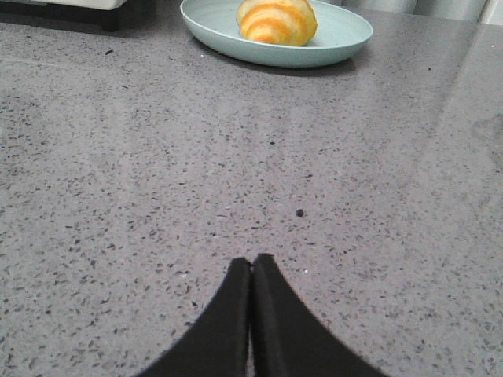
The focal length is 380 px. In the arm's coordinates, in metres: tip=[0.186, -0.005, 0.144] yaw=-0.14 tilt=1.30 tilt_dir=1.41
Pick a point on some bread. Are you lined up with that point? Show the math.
Bread: pixel (287, 23)
Going straight down, the gripper lands at: (249, 356)
Gap right in the image ≈ 0.037 m
Gap up in the image ≈ 0.310 m
Image right, in the arm's axes = (cos(yaw), sin(yaw)) = (cos(-0.14), sin(-0.14)) = (0.990, -0.140)
Image up, in the arm's axes = (-sin(yaw), cos(yaw)) = (0.140, 0.990)
Move = gap right × image right + gap up × image up = 0.037 × (0.990, -0.140) + 0.310 × (0.140, 0.990) = (0.080, 0.302) m
Target = tip + move = (0.186, -0.005) + (0.080, 0.302) = (0.266, 0.297) m
Distance to move = √(0.080² + 0.302²) = 0.312 m
Lined up (within 0.02 m)? 0.312 ≥ 0.02, so no
